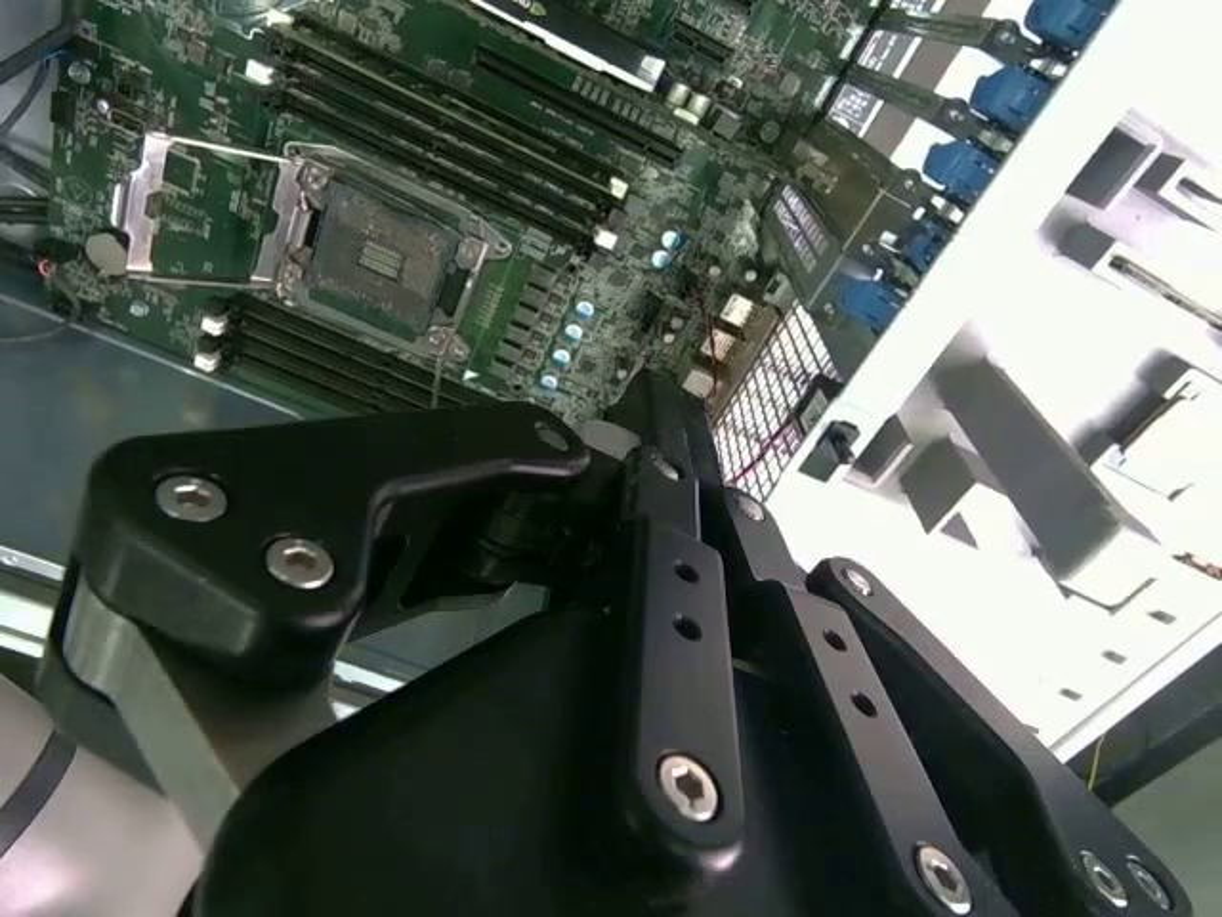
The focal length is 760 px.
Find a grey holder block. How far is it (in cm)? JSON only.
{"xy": [1096, 549], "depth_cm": 25.7}
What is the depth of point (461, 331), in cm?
36.0
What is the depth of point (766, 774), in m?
0.077
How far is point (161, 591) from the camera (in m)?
0.066
